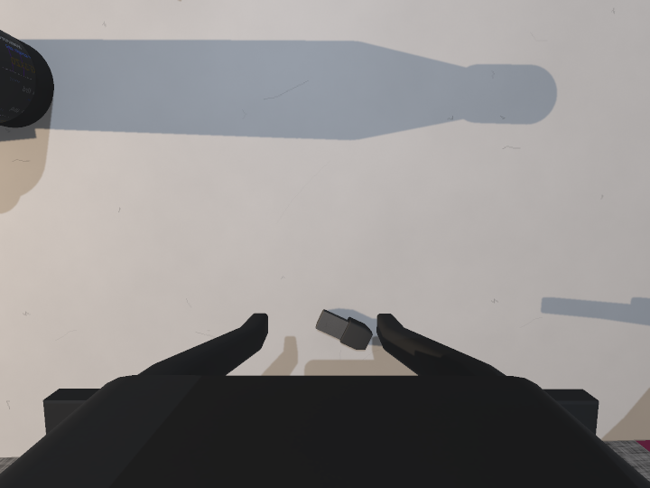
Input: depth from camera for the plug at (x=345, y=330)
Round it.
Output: I'd estimate 24 centimetres.
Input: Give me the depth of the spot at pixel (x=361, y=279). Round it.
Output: Looks like 25 centimetres.
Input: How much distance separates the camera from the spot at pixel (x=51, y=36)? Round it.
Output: Looks like 23 centimetres.
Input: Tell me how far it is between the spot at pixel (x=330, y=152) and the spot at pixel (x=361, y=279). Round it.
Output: Roughly 8 centimetres in a straight line.
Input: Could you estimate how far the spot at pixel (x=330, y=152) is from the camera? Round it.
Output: I'd say 24 centimetres.
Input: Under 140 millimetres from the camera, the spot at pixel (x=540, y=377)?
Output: No.
